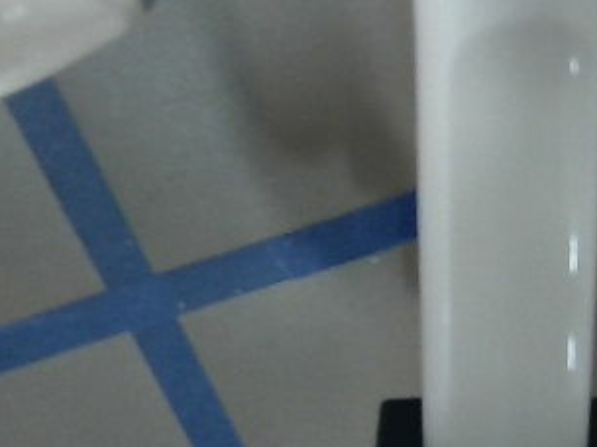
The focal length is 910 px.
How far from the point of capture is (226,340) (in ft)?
0.62

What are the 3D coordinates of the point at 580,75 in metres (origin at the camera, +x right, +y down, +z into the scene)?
(0.034, -0.018, 0.106)

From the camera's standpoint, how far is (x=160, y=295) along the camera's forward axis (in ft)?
0.61

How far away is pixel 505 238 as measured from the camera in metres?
0.12

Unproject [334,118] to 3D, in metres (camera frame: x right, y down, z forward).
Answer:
(0.006, -0.018, 0.161)

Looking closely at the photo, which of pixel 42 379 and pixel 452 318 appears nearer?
pixel 452 318

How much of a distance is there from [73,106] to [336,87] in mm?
47

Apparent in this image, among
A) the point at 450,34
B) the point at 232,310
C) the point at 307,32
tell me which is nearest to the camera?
the point at 450,34

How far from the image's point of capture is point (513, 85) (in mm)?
106

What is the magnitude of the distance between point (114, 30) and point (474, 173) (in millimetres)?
77

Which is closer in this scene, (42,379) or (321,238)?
(321,238)

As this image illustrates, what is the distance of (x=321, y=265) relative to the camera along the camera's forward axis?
0.18 m

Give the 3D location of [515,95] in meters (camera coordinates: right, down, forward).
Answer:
(0.026, -0.015, 0.107)

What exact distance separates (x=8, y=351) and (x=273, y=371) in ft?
0.17

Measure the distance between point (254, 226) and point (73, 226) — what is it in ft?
0.11

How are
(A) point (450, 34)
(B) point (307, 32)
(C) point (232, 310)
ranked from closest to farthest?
(A) point (450, 34) → (B) point (307, 32) → (C) point (232, 310)

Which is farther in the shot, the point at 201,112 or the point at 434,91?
the point at 201,112

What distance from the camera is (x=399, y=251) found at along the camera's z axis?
0.18 meters

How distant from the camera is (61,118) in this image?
0.556 feet

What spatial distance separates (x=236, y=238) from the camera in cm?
17.6

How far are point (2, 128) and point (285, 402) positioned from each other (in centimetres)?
7.7

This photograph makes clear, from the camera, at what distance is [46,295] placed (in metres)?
0.19

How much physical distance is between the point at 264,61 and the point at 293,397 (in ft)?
0.24
